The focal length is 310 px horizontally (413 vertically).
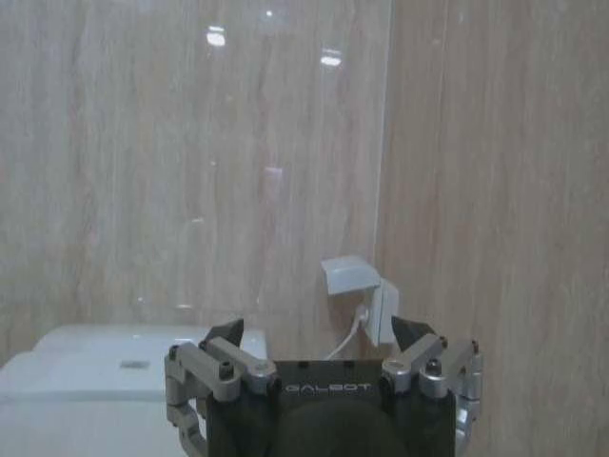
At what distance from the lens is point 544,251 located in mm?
320

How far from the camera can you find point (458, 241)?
0.467 m

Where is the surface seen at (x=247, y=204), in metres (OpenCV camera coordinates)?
(-0.131, -0.050, 0.667)

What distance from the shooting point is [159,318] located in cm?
63.5

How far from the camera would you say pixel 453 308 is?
0.470 metres

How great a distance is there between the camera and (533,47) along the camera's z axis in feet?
1.142

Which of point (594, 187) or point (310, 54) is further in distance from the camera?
point (310, 54)

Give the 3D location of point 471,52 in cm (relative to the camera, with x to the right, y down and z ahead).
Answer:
(24.2, -20.4, 46.0)

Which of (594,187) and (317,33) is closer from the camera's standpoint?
(594,187)

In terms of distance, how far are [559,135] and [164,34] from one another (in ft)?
2.314

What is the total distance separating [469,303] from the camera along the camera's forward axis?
17.13 inches

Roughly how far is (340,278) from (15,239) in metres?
0.641

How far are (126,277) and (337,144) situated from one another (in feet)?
1.617

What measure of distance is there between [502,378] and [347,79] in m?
0.535

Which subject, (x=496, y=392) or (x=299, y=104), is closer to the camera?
(x=496, y=392)

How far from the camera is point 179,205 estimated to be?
65.0cm

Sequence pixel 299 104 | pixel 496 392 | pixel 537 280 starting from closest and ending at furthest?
pixel 537 280, pixel 496 392, pixel 299 104

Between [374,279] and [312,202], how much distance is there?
0.184 m

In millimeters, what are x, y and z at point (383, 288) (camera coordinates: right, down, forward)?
(146, 78, 605)

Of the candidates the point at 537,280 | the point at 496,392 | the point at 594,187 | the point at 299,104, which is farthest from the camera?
the point at 299,104

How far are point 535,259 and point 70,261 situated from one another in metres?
0.776

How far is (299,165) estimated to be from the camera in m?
0.683

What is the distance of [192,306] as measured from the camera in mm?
645
